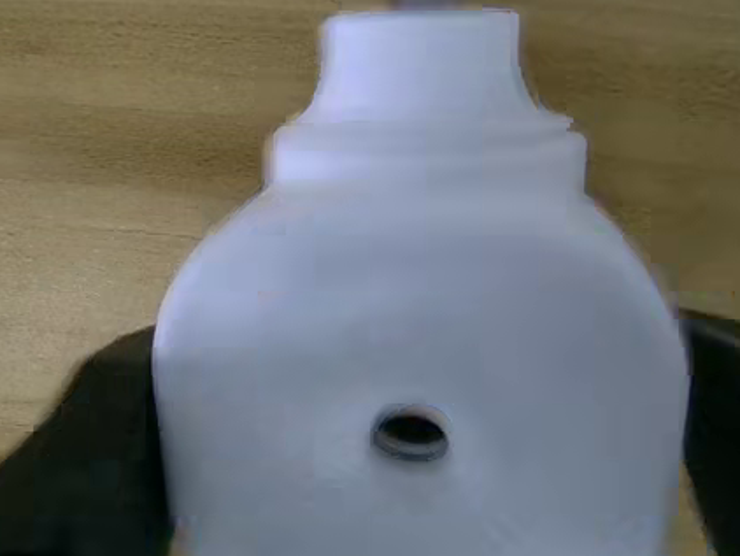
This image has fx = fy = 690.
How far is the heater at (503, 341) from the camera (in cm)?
7.4
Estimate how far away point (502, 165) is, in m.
0.070
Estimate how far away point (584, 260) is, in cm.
6.8
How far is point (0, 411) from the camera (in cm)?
13.1
